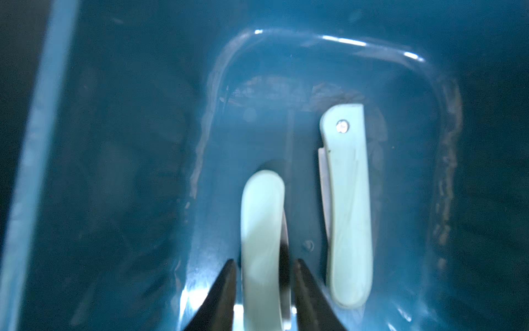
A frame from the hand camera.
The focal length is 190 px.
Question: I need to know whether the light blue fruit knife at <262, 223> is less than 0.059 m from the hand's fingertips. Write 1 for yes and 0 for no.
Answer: 1

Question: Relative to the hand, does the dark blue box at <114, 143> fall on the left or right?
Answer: left

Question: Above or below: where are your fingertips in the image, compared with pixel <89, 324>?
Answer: above

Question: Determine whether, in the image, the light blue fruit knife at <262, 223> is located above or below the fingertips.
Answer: above

